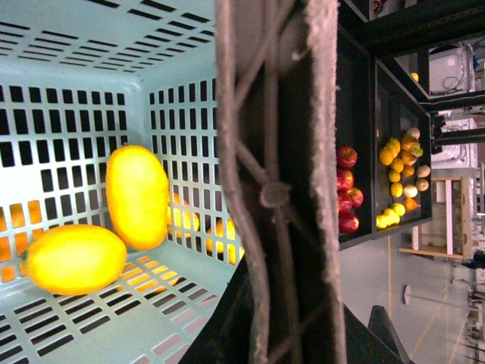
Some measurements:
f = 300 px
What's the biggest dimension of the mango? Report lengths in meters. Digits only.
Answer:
0.101
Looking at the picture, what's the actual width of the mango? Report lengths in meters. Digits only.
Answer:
0.060
